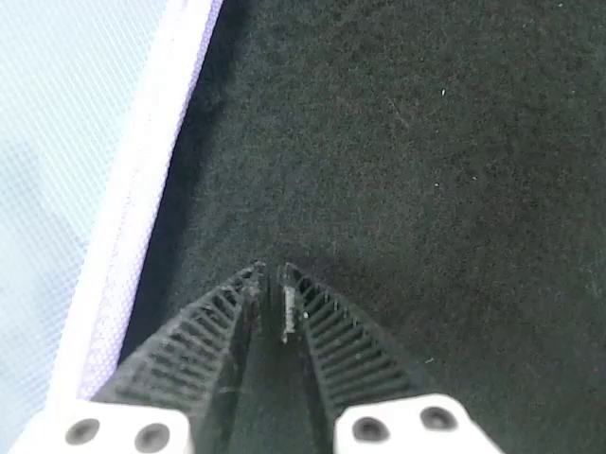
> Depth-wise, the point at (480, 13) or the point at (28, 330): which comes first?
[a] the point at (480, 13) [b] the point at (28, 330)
b
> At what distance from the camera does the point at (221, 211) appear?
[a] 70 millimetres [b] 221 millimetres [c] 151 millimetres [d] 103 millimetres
c
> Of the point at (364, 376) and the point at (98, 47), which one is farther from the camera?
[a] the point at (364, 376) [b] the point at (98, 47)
b
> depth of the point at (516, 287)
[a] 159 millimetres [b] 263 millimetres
a
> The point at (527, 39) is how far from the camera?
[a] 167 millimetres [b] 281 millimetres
a
